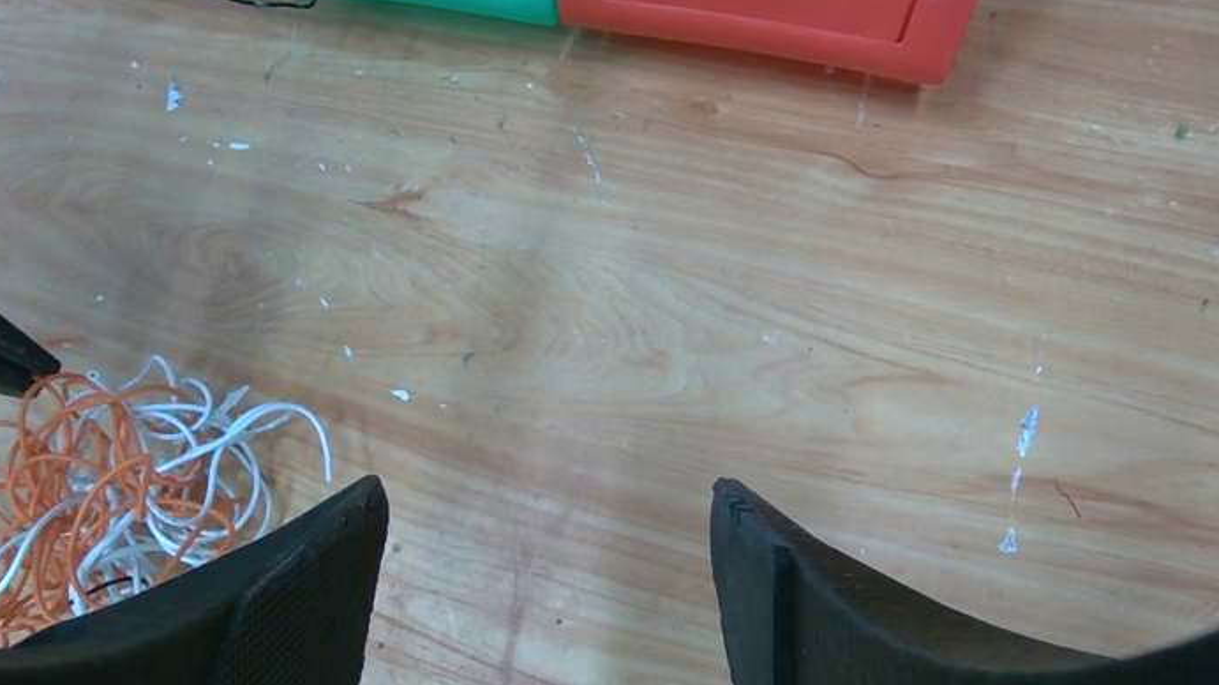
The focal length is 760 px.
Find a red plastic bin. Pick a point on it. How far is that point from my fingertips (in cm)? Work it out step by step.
Where the fingertips would meet: pixel (550, 500), depth ~ 14.9 cm
Red plastic bin: pixel (881, 29), depth ~ 21.3 cm
Forward = object depth - fingertip depth = 21.3 - 14.9 = 6.4 cm
Right of the fingertips ~ 9.1 cm
Down from the fingertips ~ -12.4 cm
Distance = sqrt(forward**2 + right**2 + down**2) = sqrt(6.4**2 + 9.1**2 + (-12.4)**2) = 16.7 cm
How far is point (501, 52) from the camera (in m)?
0.278
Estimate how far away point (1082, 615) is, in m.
0.201
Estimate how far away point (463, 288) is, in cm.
25.9
